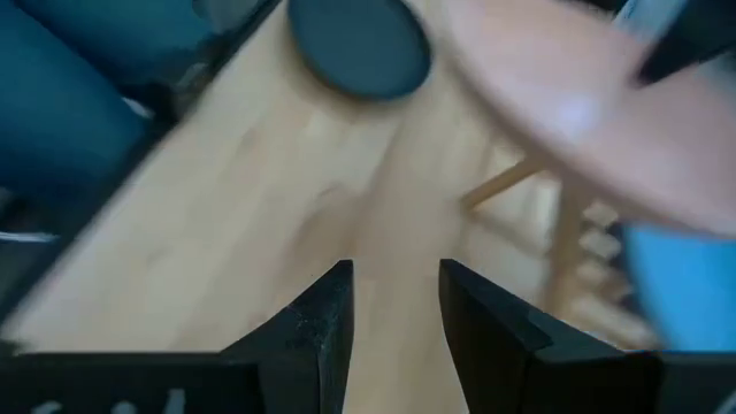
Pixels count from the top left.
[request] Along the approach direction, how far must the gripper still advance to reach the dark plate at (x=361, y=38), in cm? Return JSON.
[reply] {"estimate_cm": 43.3}
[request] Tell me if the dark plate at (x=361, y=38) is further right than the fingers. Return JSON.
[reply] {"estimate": false}
